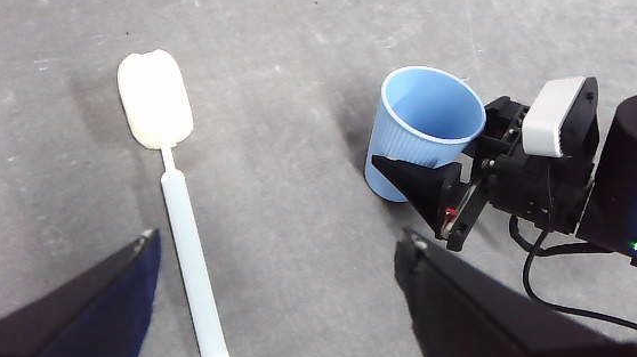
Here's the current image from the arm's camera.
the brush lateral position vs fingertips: 7.9cm to the left.
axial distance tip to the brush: 24.5cm.
